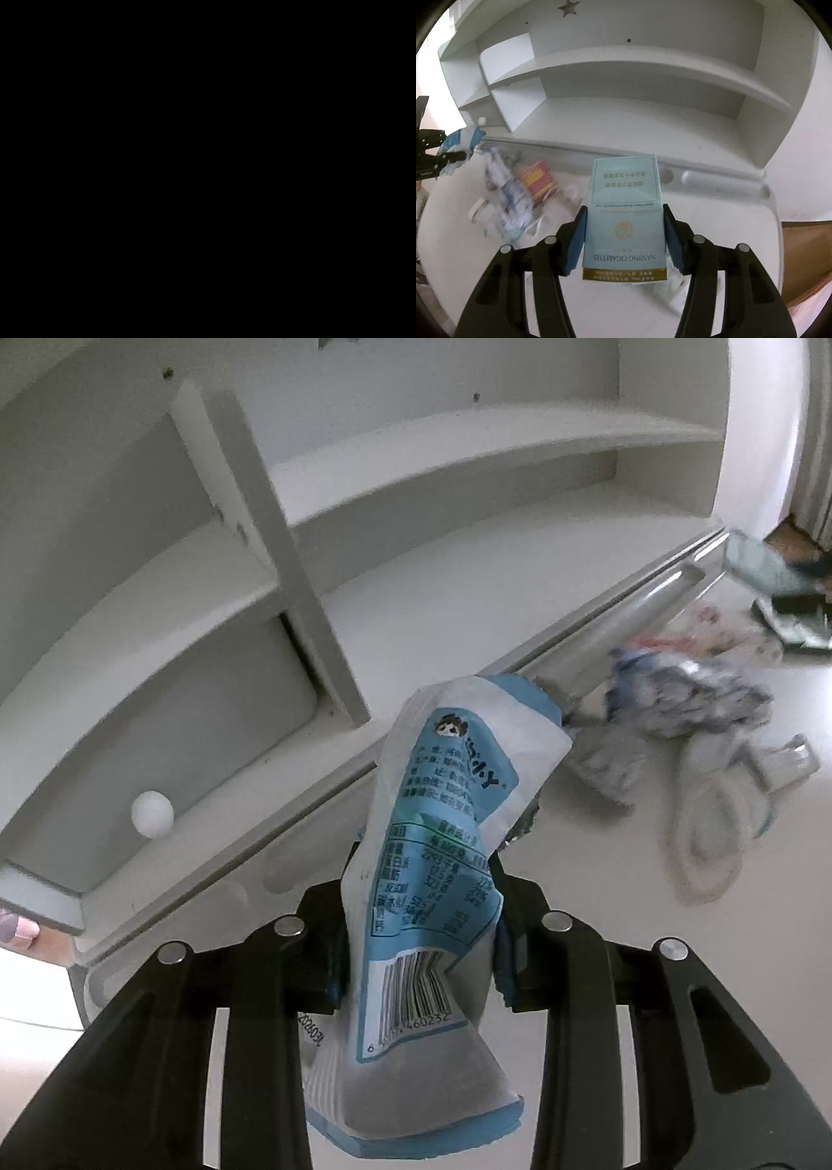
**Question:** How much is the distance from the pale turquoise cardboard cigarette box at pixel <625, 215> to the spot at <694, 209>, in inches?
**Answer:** roughly 3.5 inches

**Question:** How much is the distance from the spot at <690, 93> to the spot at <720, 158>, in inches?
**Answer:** roughly 6.8 inches

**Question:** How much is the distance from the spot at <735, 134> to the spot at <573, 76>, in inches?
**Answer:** roughly 14.3 inches

